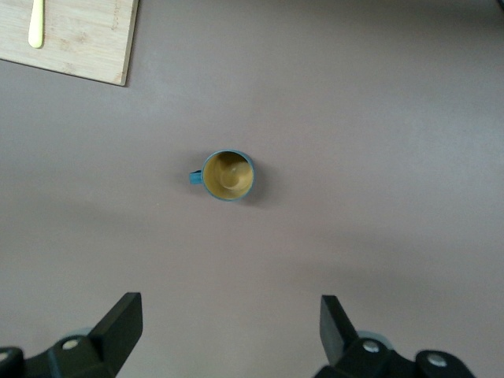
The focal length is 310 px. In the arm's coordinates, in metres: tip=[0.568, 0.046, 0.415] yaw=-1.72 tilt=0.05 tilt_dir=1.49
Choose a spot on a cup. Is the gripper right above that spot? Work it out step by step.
Cup: at (226, 175)
Where the gripper would land: (257, 195)
Gap right in the picture ≈ -0.057 m
Gap up in the picture ≈ 0.039 m
Picture right, in the arm's axes = (cos(yaw), sin(yaw)) = (cos(-1.72), sin(-1.72)) = (-0.149, -0.989)
Picture up, in the arm's axes = (-sin(yaw), cos(yaw)) = (0.989, -0.149)
Move = gap right · picture right + gap up · picture up = -0.057 · (-0.149, -0.989) + 0.039 · (0.989, -0.149) = (0.047, 0.051) m
New position = tip + move = (0.568, 0.046) + (0.047, 0.051) = (0.615, 0.097) m
Length of the move = √(0.047² + 0.051²) = 0.069 m
Lined up (within 0.02 m)? 0.069 ≥ 0.02, so no
